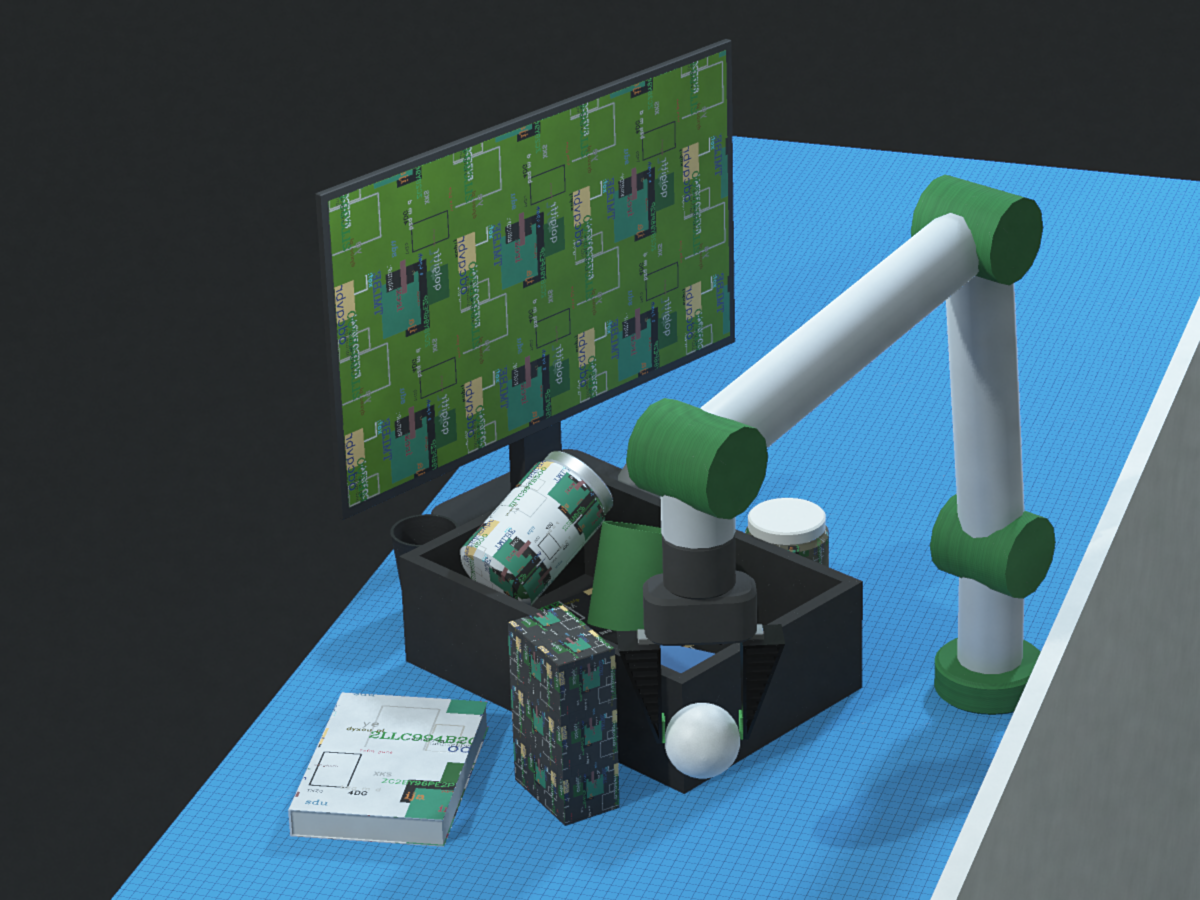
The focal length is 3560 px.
distance the ball @ column 702, row 740 and the book @ column 390, row 770
Report lengths in m. Answer in JSON.
=> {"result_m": 0.37}
What's the depth to the monitor @ column 526, row 280 in m? Answer in JSON.
=> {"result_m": 3.72}
Now determine: the surface at column 580, row 440 or the book @ column 390, row 770, which is farther from the camera? Answer in JSON.
=> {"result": "surface at column 580, row 440"}
